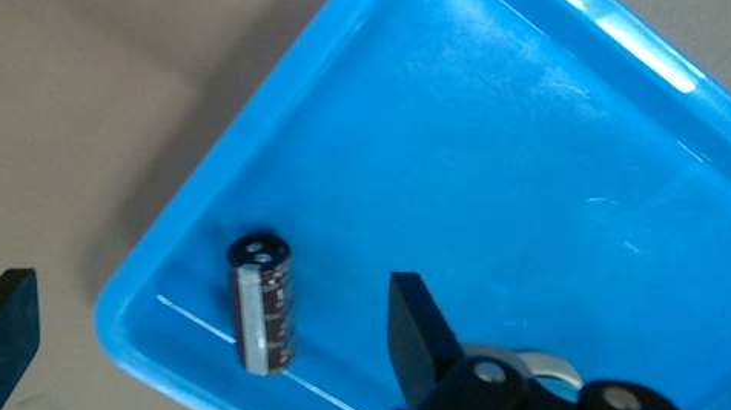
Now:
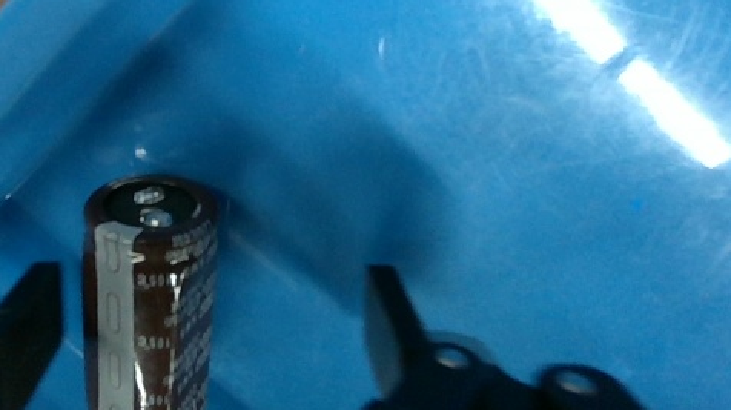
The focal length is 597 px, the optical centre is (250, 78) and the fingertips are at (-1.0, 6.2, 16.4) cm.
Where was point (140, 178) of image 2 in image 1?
[247, 238]
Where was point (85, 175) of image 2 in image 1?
[215, 240]
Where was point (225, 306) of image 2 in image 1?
[297, 294]
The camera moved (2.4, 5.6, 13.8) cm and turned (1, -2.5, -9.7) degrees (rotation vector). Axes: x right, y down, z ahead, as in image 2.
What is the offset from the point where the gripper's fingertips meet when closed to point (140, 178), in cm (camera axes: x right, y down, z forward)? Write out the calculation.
Match in image 1: (247, 238)
Lens distortion: small
Without the rotation = (247, 238) rotated by (-1, 2.5, 9.7) degrees = (245, 249)
Shift in x = 245 − 140 = 105 px
Pixels from centre = 245 − 250 = -5 px
Depth = (focal length × move right − pixels from centre × move ahead) ÷ shift = (597 × 2.4 − (-5) × 13.8) ÷ 105 = (1432.8 − (-69)) ÷ 105 = 1501.8 ÷ 105 = 14.3 cm
Right of the camera = (x − centre x) × depth ÷ focal length = (140 − 250) × 14.3 ÷ 597 = -2.6 cm
Down from the camera = (y − centre y) × depth ÷ focal length = (178 − 78) × 14.3 ÷ 597 = 2.4 cm
From the fingertips = (right, down, depth) − fingertips = (-2.6, 2.4, 14.3) − (-1.0, 6.2, 16.4) = (-1.6, -3.8, -2.1) cm
Between the fingers? no
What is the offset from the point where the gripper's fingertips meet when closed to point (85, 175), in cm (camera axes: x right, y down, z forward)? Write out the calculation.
Match in image 1: (215, 240)
Lens distortion: small
Without the rotation = (215, 240) rotated by (-1, 2.5, 9.7) degrees = (213, 245)
Shift in x = 213 − 85 = 128 px
Pixels from centre = 213 − 250 = -37 px
Depth = (focal length × move right − pixels from centre × move ahead) ÷ shift = (597 × 2.4 − (-37) × 13.8) ÷ 128 = (1432.8 − (-510.6)) ÷ 128 = 1943.4 ÷ 128 = 15.2 cm
Right of the camera = (x − centre x) × depth ÷ focal length = (85 − 250) × 15.2 ÷ 597 = -4.2 cm
Down from the camera = (y − centre y) × depth ÷ focal length = (175 − 78) × 15.2 ÷ 597 = 2.5 cm
From the fingertips = (right, down, depth) − fingertips = (-4.2, 2.5, 15.2) − (-1.0, 6.2, 16.4) = (-3.2, -3.7, -1.2) cm
Between the fingers? no
